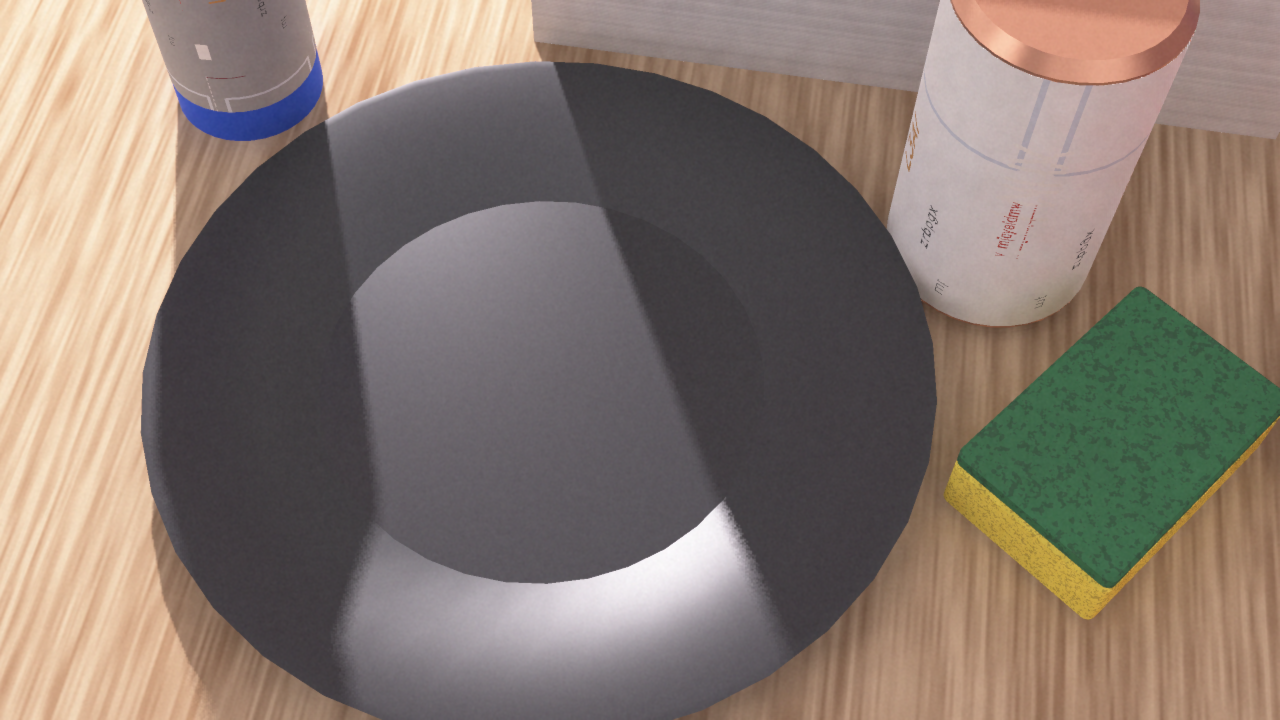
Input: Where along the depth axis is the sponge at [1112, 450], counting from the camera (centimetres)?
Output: 44.2
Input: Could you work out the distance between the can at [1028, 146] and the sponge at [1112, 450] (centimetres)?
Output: 9.0
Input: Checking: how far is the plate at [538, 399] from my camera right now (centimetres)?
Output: 47.8
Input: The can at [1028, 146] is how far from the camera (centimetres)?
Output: 42.0
